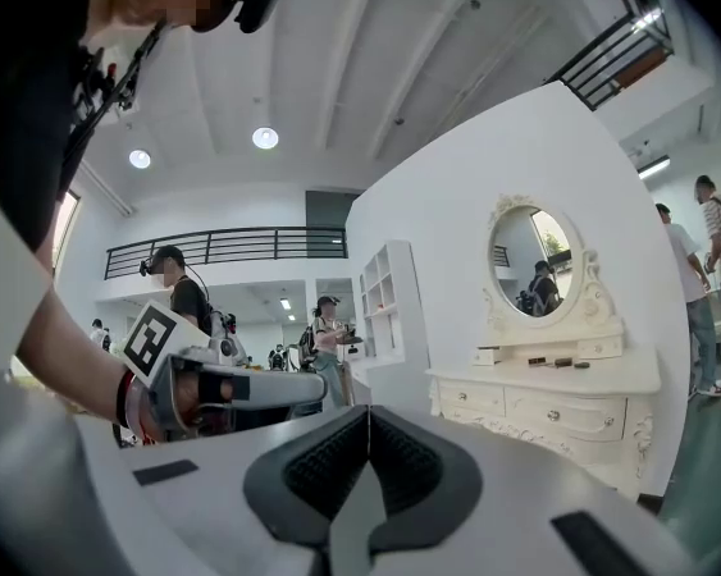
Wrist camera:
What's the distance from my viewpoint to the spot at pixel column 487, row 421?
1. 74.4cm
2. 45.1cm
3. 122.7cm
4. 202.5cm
2.
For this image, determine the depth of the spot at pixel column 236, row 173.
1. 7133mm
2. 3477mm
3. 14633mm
2.
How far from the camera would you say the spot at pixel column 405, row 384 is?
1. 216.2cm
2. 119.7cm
2.
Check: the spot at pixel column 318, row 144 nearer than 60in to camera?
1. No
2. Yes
1.
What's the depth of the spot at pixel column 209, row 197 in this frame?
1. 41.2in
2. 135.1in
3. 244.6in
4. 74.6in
2.
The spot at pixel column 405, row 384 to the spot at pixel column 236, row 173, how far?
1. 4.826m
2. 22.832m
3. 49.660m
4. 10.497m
1.
